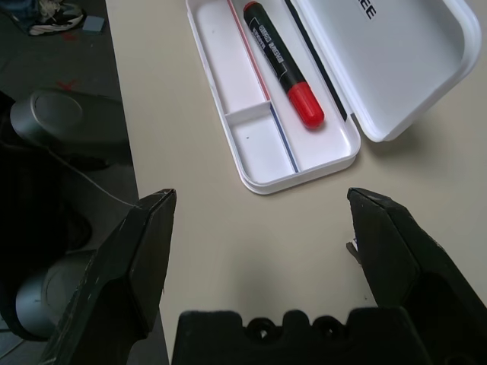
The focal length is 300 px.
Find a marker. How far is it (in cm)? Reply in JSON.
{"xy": [284, 68], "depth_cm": 22.6}
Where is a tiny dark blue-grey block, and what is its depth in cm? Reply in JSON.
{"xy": [93, 23], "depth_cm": 122.9}
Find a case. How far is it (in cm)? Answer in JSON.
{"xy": [377, 61], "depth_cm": 18.6}
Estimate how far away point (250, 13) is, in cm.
24.6
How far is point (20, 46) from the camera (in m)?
1.260
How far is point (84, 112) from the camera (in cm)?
41.2
